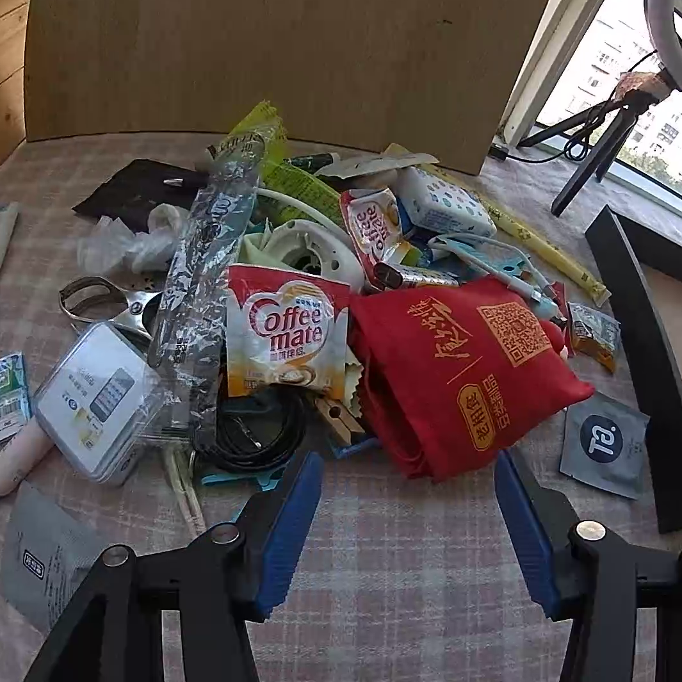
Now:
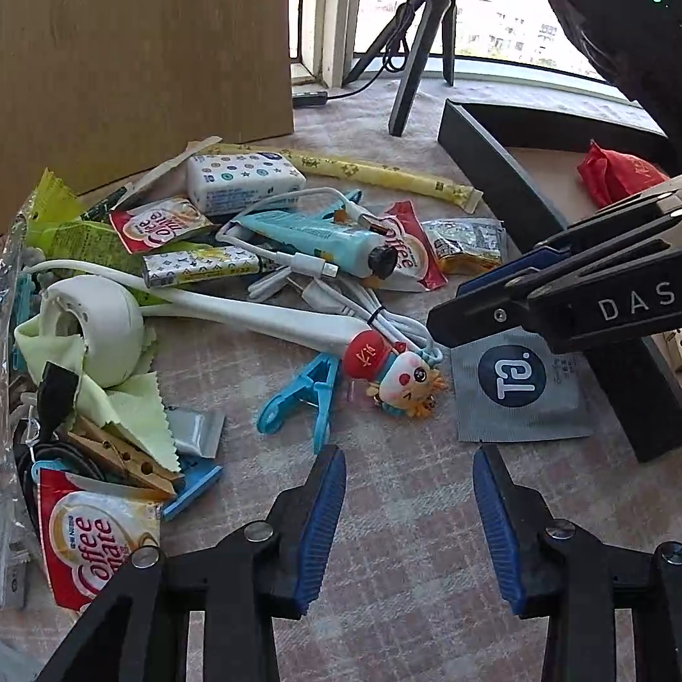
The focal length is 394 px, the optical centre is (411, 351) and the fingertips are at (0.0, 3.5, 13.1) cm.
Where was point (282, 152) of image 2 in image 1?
[474, 193]
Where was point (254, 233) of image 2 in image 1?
[456, 257]
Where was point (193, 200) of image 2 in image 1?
[406, 205]
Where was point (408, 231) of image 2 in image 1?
[560, 306]
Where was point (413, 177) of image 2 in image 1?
[567, 260]
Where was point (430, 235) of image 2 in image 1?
[573, 315]
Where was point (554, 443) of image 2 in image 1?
[614, 496]
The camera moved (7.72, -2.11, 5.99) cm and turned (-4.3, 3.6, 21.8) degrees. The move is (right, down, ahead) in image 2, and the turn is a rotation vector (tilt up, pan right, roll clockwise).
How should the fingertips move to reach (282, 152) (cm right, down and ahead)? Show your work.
Same point in image 1: (474, 193)
Lens distortion: too large to triangulate
Depth by eye ~ 28.0 cm
Right of the camera ~ -10.5 cm
Down from the camera ~ -16.3 cm
From the fingertips = (right, down, depth) - fingertips = (-10.5, -16.3, 28.0) - (0.0, 3.5, 13.1) = (-10.5, -19.8, 14.9) cm
Would closing now pinch that exact spot? no
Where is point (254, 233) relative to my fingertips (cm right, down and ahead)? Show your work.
Same point in image 1: (456, 257)
Lens distortion: too large to triangulate
Depth by eye ~ 21.9 cm
Right of the camera ~ -9.5 cm
Down from the camera ~ -7.2 cm
From the fingertips = (right, down, depth) - fingertips = (-9.5, -7.2, 21.9) - (0.0, 3.5, 13.1) = (-9.5, -10.7, 8.8) cm
Would closing now pinch that exact spot? no
